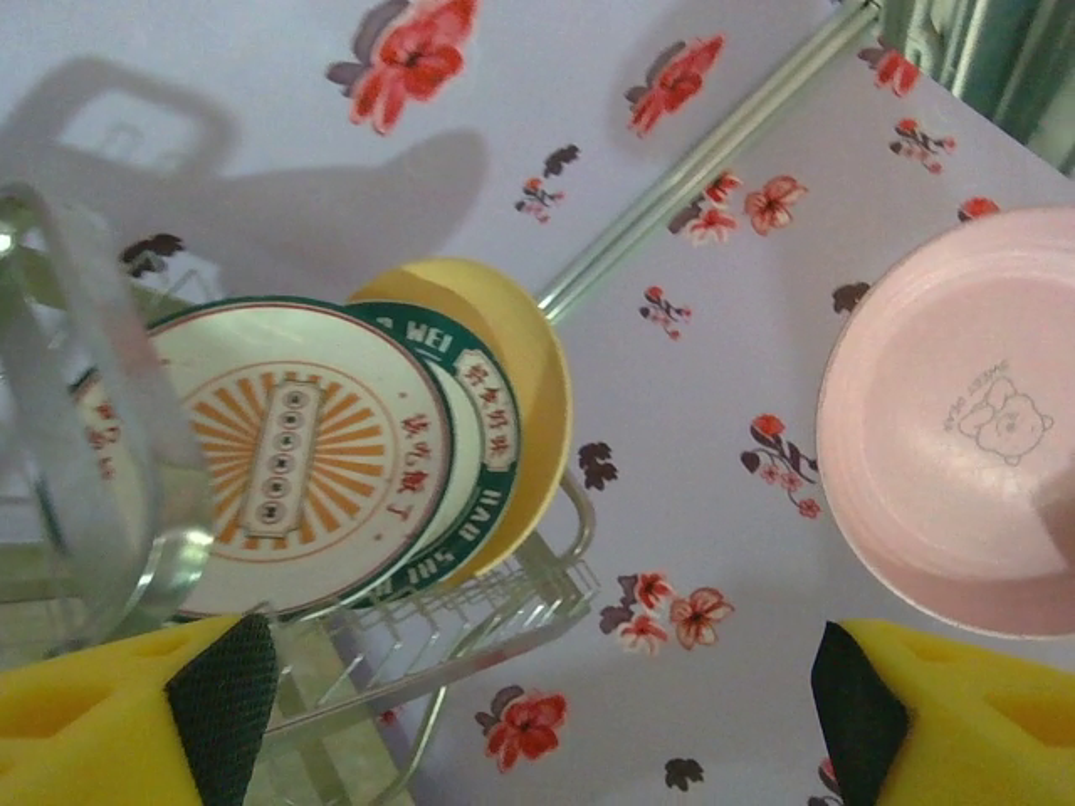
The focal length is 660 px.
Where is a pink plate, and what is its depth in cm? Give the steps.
Pixel: (946, 427)
Edges: (946, 234), (946, 620)
Size in pixels = 620 − 234 = 386 px
Real size ≈ 17.8 cm
Distance = focal length × real size ÷ size in pixels = 660 × 17.8 ÷ 386 = 30.4 cm
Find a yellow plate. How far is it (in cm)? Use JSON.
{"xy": [467, 293], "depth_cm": 40.0}
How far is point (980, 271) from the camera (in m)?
0.306
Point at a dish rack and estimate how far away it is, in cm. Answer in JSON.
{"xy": [353, 664], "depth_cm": 77.3}
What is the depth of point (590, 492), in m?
0.769
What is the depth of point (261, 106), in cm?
42.5
